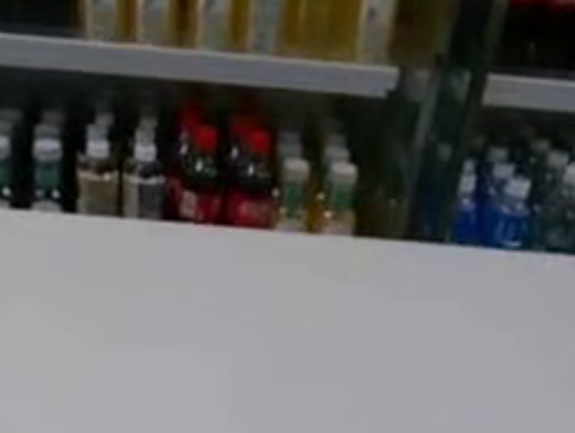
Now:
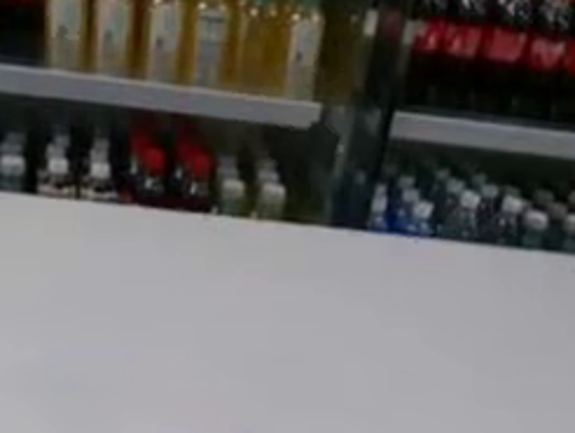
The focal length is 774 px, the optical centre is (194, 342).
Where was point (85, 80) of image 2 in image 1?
[127, 51]
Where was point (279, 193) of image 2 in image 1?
[349, 172]
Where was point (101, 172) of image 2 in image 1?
[146, 154]
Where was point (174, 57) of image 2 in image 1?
[226, 19]
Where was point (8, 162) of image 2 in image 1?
[43, 147]
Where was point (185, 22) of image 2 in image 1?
out of view
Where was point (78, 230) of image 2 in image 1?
[65, 262]
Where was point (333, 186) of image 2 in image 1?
[413, 163]
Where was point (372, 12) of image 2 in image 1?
out of view
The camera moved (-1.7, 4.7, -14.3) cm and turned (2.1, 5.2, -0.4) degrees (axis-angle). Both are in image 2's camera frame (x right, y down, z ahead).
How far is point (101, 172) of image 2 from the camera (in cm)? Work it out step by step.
In image 1: (146, 154)
Lens distortion: small
Without the rotation = (146, 154) rotated by (-2.1, -5.2, 0.4) degrees = (77, 182)
Disparity in x = 77 - 101 = -24 px
Pixels from centre = 77 - 194 = -117 px
Depth = (focal length * move right - pixels from centre * move ahead) / disparity = (774 * (-1.7) - (-117) * (-14.3)) / (-24) = (-1315.8 - 1673.1) / (-24) = -2988.9 / (-24) = 124.5 cm
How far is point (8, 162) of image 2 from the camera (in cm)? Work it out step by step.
In image 1: (43, 147)
Lens distortion: small
Without the rotation = (43, 147) rotated by (-2.1, -5.2, 0.4) degrees = (-28, 172)
Disparity in x = -28 - 8 = -36 px
Pixels from centre = -28 - 194 = -222 px
Depth = (focal length * move right - pixels from centre * move ahead) / disparity = (774 * (-1.7) - (-222) * (-14.3)) / (-36) = (-1315.8 - 3174.6) / (-36) = -4490.4 / (-36) = 124.7 cm
